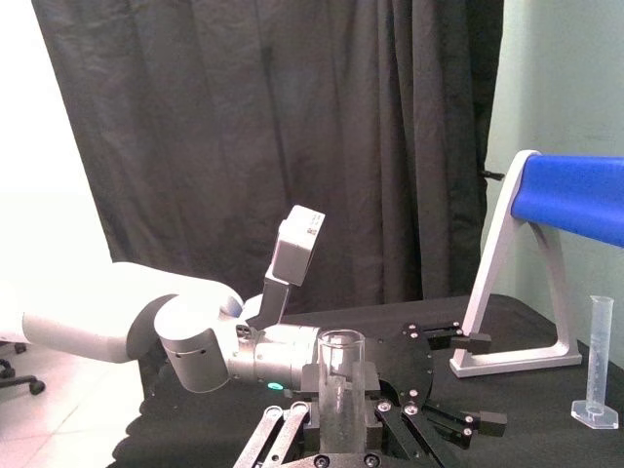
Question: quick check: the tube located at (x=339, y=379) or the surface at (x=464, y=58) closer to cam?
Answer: tube located at (x=339, y=379)

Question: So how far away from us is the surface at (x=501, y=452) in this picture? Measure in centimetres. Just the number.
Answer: 36.8

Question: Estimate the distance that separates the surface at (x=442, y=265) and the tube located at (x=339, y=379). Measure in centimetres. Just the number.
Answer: 74.4

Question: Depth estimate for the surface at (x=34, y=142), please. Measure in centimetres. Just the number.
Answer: 138.8

